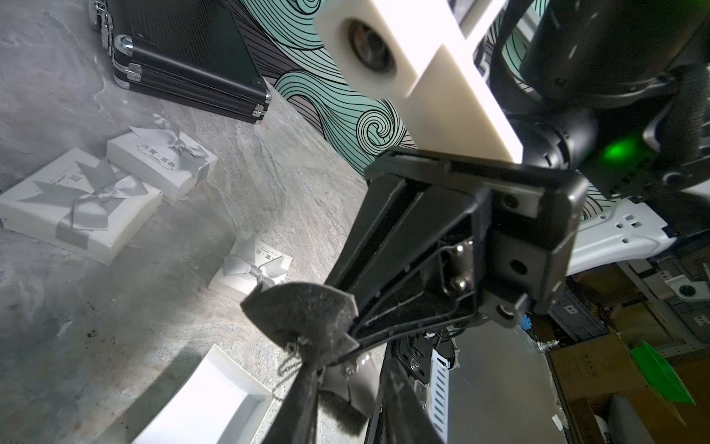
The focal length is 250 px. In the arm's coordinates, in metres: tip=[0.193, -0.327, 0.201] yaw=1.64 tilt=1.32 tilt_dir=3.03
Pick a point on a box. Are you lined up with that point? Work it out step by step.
Box: at (60, 178)
Spot straight below the gripper: (348, 368)
Gap right in the image: about -0.188 m
Gap up in the image: about 0.139 m
Image right, in the arm's axes = (cos(yaw), sin(yaw)) = (cos(1.64), sin(1.64)) = (-0.069, 0.998)
Image up, in the arm's axes = (-sin(yaw), cos(yaw)) = (-0.998, -0.069)
Move = gap right * image right + gap up * image up = -0.188 * (-0.069, 0.998) + 0.139 * (-0.998, -0.069) = (-0.126, -0.197) m
Goal = tip + move = (0.193, -0.327) + (-0.126, -0.197) = (0.067, -0.524) m
Distance to move = sqrt((-0.126)^2 + (-0.197)^2) = 0.234 m
Lined up (within 0.02 m)? 0.234 >= 0.02, so no
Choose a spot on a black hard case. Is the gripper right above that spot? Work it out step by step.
Black hard case: at (198, 70)
Spot straight below the gripper: (348, 368)
Gap right in the image: about -0.180 m
Gap up in the image: about 0.369 m
Image right, in the arm's axes = (cos(yaw), sin(yaw)) = (cos(1.64), sin(1.64)) = (-0.069, 0.998)
Image up, in the arm's axes = (-sin(yaw), cos(yaw)) = (-0.998, -0.069)
Move = gap right * image right + gap up * image up = -0.180 * (-0.069, 0.998) + 0.369 * (-0.998, -0.069) = (-0.356, -0.205) m
Goal = tip + move = (0.193, -0.327) + (-0.356, -0.205) = (-0.163, -0.532) m
Distance to move = sqrt((-0.356)^2 + (-0.205)^2) = 0.411 m
Lined up (within 0.02 m)? 0.411 >= 0.02, so no
